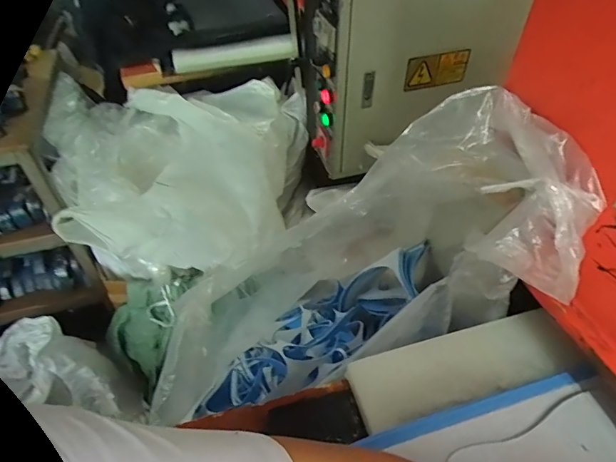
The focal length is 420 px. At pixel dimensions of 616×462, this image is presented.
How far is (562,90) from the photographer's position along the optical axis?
1.569ft

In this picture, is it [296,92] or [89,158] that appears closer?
[89,158]

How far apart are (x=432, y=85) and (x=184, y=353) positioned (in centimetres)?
79.8

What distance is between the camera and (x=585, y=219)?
45.4 centimetres

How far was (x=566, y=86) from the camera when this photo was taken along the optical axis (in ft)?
1.54

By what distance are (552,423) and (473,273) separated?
0.648 ft

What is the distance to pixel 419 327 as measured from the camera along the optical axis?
1.960 ft

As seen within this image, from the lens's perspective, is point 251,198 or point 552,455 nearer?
point 552,455

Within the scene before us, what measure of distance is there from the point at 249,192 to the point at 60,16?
3.527 feet

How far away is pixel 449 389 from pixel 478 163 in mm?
289

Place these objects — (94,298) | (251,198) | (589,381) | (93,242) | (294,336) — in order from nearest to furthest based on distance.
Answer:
(589,381), (294,336), (93,242), (251,198), (94,298)

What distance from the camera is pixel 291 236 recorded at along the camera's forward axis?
1.890 feet

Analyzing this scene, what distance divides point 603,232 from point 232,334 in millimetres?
611

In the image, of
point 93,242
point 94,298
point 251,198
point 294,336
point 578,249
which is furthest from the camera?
point 94,298

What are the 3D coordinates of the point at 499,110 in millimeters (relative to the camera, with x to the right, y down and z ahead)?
(219, -137, 475)

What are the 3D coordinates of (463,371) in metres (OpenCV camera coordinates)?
(0.205, 0.186, 0.550)

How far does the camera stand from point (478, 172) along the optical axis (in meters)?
0.51

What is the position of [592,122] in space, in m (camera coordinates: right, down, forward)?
(0.308, -0.117, 0.449)

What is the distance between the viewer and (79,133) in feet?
3.38

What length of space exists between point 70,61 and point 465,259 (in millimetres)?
2068

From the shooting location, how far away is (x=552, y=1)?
0.46 meters

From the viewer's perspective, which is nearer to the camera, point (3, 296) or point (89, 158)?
point (89, 158)

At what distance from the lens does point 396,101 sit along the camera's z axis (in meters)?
0.99
